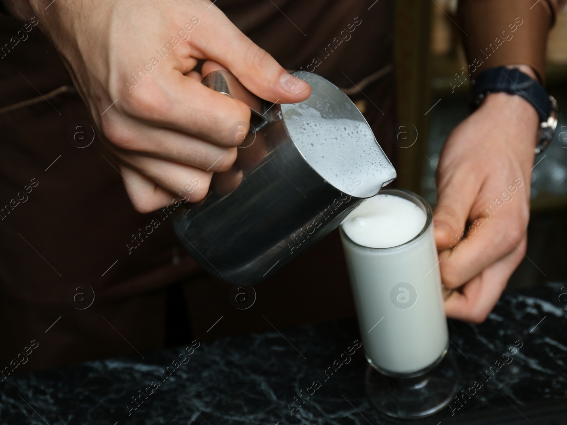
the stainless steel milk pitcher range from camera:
42.7 cm
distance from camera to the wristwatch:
61.2 cm
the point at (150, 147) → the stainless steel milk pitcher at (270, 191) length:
6.7 cm
